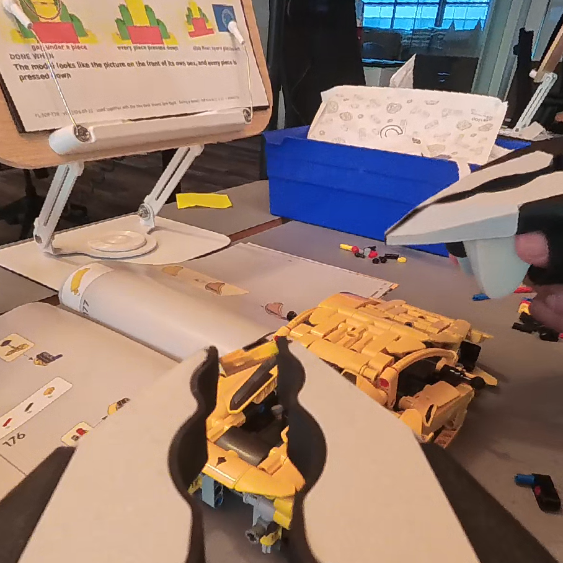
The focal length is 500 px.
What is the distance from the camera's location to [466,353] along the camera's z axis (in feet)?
1.188

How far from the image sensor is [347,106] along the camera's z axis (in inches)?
29.97

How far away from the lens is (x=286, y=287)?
500 millimetres

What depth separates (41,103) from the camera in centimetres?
39.3

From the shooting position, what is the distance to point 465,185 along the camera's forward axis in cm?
30.1

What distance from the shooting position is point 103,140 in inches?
16.15

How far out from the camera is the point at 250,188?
872mm

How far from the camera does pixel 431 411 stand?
0.840 feet

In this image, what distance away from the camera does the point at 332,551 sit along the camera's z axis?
6.7 cm
